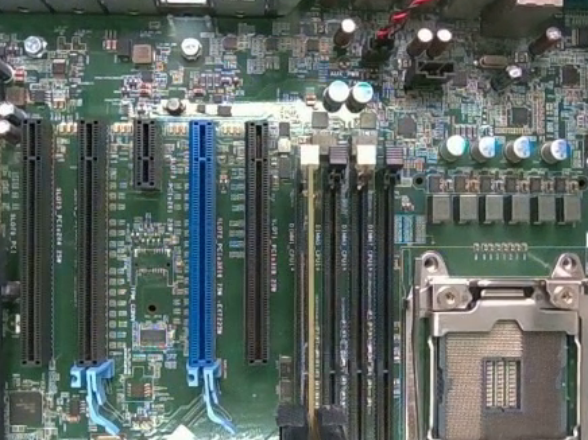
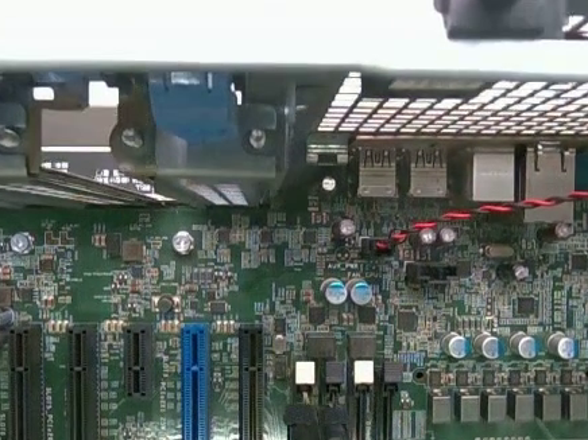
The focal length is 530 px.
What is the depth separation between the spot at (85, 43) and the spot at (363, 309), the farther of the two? 15.2 cm
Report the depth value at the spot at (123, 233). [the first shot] 20.1 cm
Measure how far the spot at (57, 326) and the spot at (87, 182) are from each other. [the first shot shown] 5.6 cm
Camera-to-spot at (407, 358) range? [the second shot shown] 20.0 cm
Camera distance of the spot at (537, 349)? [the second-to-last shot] 20.8 cm
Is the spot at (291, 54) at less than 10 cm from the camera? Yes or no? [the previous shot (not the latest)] No
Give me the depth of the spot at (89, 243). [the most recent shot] 19.4 cm
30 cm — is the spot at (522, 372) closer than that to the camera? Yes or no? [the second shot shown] Yes
